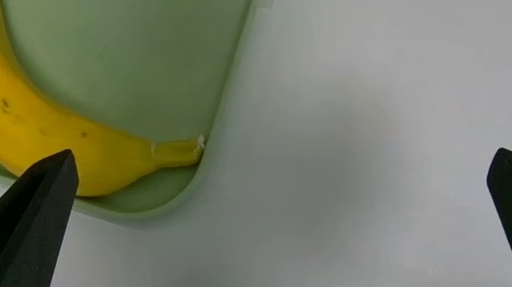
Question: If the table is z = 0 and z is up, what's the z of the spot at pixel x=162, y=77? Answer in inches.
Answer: 0.0 inches.

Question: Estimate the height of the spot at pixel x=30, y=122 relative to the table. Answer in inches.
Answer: 1.4 inches.

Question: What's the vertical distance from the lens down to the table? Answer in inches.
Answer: 9.2 inches.

